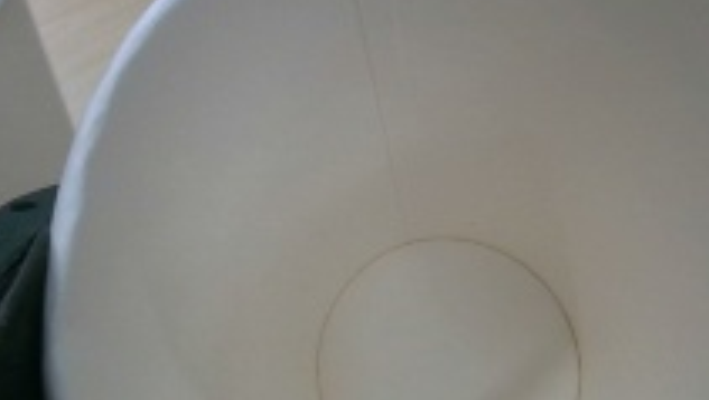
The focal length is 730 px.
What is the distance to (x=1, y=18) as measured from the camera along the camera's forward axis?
167 mm

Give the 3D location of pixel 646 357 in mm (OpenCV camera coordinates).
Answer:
(40, 22, 101)

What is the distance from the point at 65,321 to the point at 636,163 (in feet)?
0.234

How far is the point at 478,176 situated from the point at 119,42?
0.784 ft

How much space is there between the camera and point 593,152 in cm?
10.1

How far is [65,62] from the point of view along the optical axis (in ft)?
1.026

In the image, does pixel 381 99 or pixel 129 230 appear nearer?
pixel 129 230

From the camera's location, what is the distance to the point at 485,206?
0.434ft

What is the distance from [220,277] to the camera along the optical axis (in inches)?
3.97

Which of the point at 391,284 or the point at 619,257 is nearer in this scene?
the point at 619,257

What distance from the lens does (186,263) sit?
94mm

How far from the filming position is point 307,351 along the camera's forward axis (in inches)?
5.69

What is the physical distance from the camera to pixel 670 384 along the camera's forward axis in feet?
0.311

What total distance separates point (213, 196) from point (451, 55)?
0.037 metres

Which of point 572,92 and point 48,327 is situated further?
point 572,92

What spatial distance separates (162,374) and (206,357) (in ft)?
0.035

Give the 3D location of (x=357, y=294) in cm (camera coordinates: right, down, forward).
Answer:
(0.1, 2.0, 15.5)

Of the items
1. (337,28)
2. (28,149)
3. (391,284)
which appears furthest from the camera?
(28,149)

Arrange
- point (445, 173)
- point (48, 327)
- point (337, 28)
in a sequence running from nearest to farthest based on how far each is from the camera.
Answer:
point (48, 327), point (337, 28), point (445, 173)

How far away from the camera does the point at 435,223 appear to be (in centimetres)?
14.2

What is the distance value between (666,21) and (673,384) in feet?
0.149

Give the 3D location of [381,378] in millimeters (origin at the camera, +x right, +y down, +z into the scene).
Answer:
(5, 36, 152)
